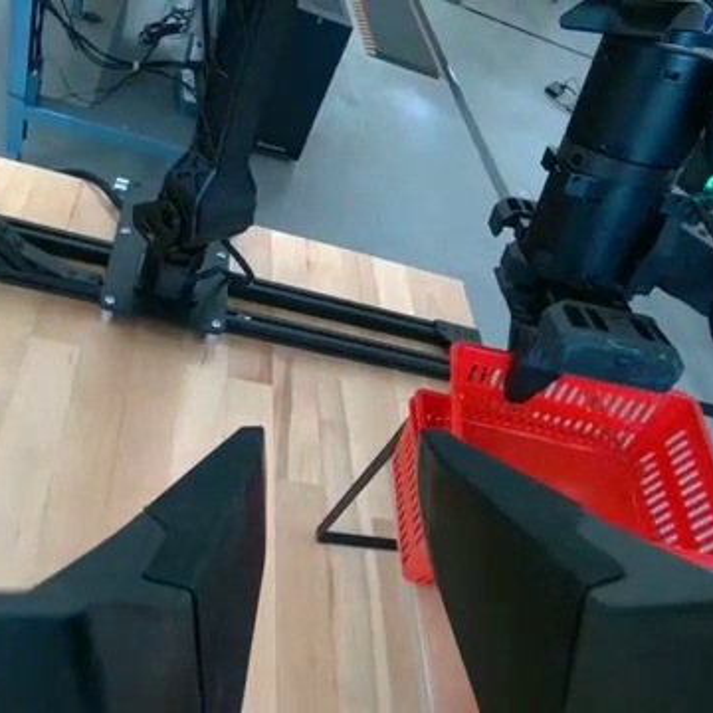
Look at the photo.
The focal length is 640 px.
Operator: Check whether the orange basket at x=605, y=438 lies right of the TCP.
(A) Yes (B) No
Robot: A
Operator: camera to the orange basket at x=605, y=438 distance pls
(A) 76.1 centimeters (B) 44.3 centimeters
Robot: B
